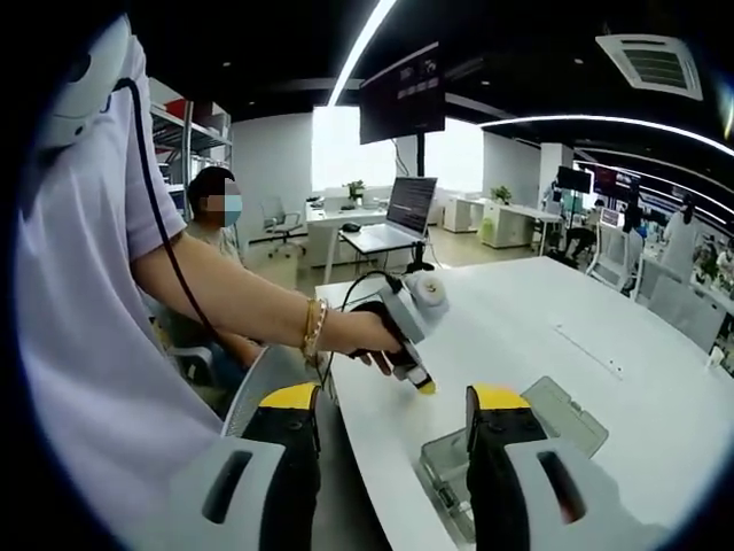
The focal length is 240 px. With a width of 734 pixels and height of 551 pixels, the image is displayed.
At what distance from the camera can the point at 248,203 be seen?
407.8cm

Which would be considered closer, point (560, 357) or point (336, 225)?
point (560, 357)

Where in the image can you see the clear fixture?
[442, 474]

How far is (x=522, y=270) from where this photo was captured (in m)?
0.957

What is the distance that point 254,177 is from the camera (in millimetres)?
3942

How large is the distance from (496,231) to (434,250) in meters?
1.235

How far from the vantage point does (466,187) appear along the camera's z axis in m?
5.141

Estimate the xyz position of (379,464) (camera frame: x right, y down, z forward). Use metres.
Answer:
(-0.009, 0.257, 0.266)

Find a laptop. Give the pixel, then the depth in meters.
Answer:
[411,207], 0.988 meters

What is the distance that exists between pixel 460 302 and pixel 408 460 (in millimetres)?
507

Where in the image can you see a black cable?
(171, 255)

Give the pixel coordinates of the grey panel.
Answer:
[570,416]

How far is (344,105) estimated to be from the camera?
386.2 centimetres

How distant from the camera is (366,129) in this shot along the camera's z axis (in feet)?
3.369

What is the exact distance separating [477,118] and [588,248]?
3.802 m

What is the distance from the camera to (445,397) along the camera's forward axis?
0.382 metres

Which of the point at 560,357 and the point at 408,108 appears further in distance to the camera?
the point at 408,108

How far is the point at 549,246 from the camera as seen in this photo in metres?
3.741

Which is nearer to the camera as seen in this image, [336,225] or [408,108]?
[408,108]

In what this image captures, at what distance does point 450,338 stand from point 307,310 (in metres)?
0.389

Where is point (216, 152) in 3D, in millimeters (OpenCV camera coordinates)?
(-2439, -1842, 2493)
